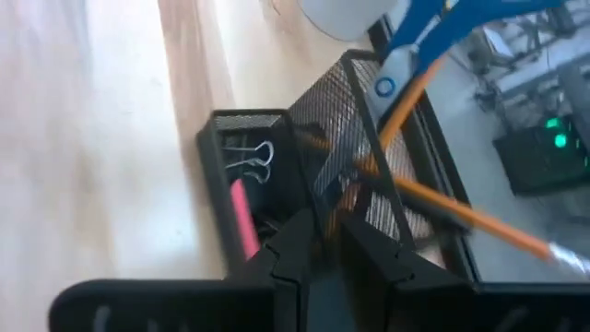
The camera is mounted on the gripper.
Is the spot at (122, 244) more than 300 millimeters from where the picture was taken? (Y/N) N
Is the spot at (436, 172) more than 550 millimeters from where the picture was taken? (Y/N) N
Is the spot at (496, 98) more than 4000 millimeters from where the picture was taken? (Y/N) N
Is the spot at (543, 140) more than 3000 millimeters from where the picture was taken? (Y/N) N
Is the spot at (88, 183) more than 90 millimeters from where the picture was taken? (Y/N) Y
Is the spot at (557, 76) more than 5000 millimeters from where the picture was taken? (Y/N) N
